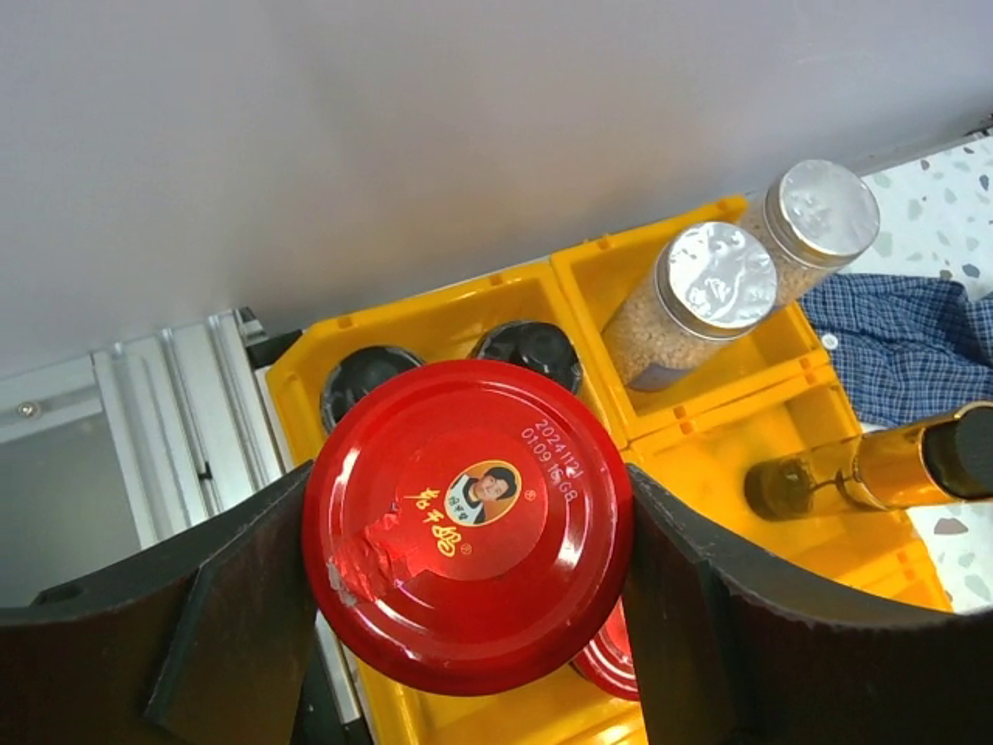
Camera-to-yellow plastic compartment tray seen at x=598, y=272 range, in inches? Tell me briefly. Answer: 15.0 inches from the camera.
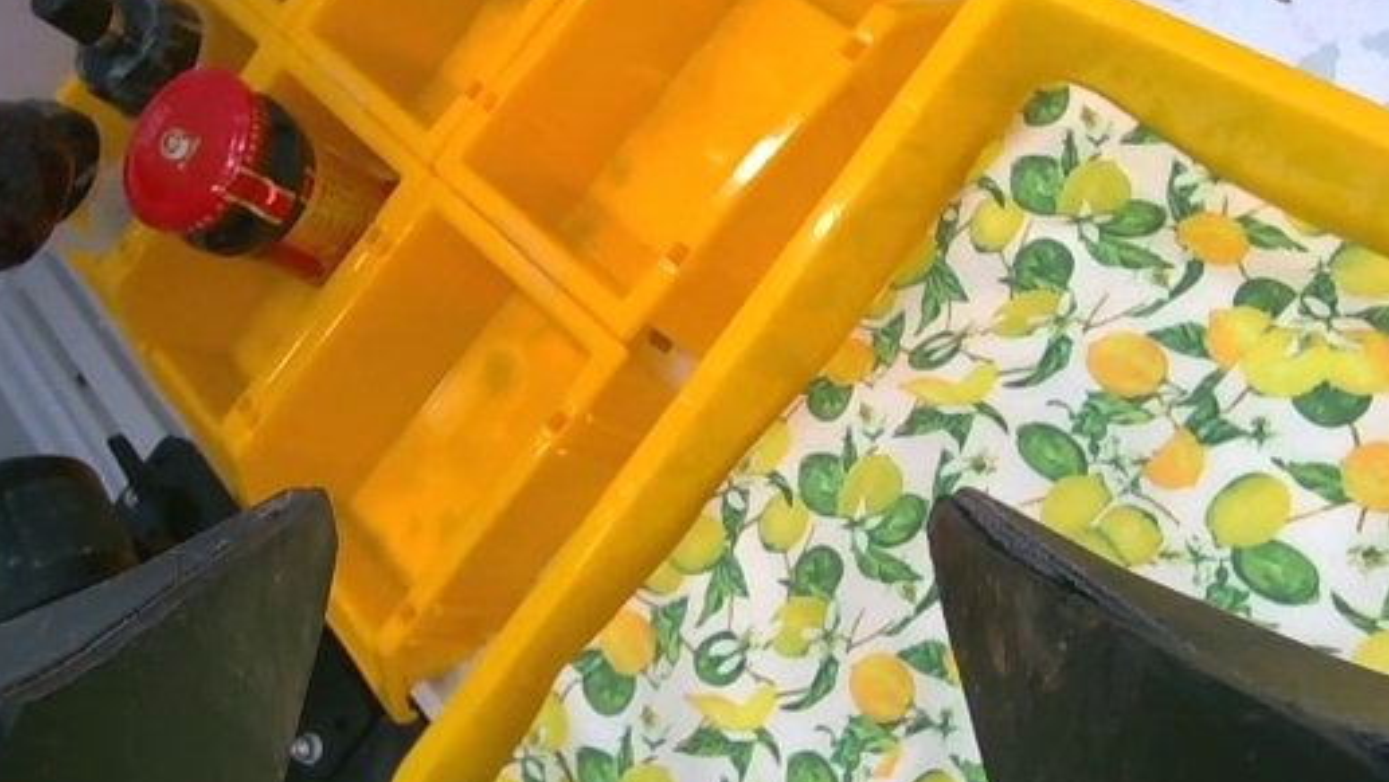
Camera-to-red-lidded round jar range, in inches? Tell me briefly. Answer: 14.9 inches from the camera.
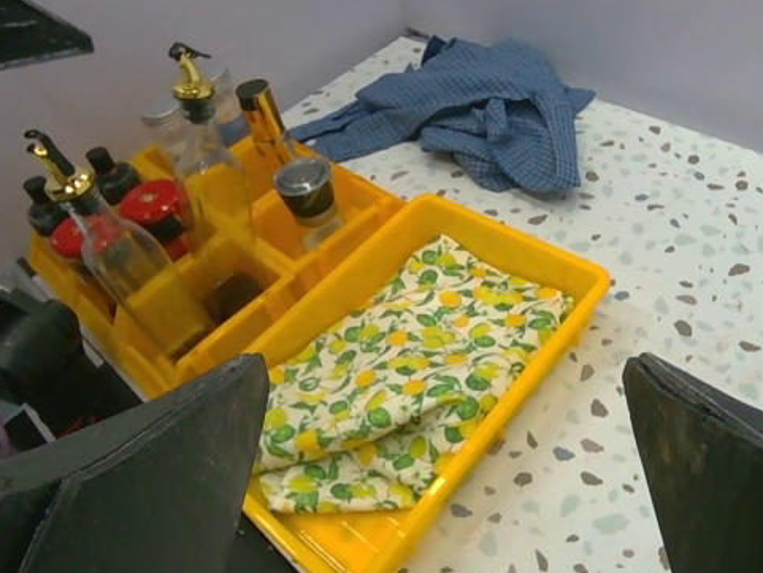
Camera-to-lemon-print cloth range, in inches? Tell me briefly. Answer: 21.4 inches from the camera.
